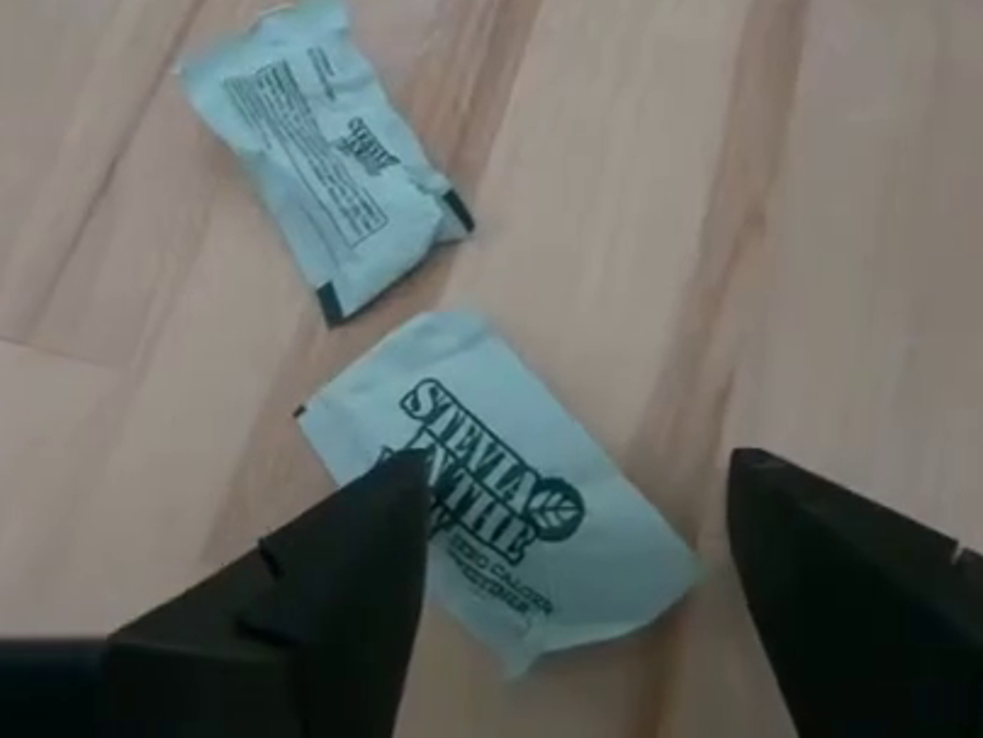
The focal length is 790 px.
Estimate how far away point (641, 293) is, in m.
0.12
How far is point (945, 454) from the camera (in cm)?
10.9
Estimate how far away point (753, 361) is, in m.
0.12
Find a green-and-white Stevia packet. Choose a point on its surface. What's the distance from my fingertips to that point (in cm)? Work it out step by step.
Where the fingertips would meet: at (575, 479), depth ≈ 10.9 cm
Green-and-white Stevia packet: at (497, 500), depth ≈ 11.1 cm
Forward = object depth - fingertip depth = 11.1 - 10.9 = 0.2 cm
Right of the fingertips ≈ -1.1 cm
Down from the fingertips ≈ 0.3 cm
Distance = √(forward² + right² + down²) = √(0.2² + (-1.1)² + 0.3²) = 1.2 cm
